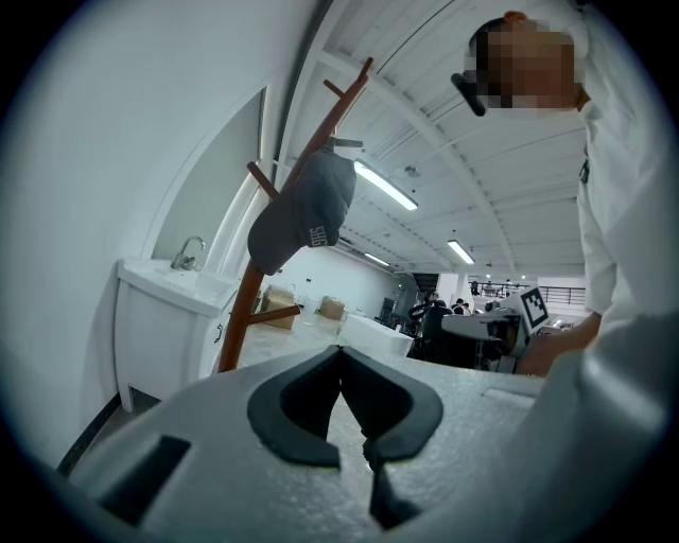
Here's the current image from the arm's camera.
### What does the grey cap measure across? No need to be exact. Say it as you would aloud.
eleven centimetres

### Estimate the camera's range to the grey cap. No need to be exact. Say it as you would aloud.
twenty-three centimetres

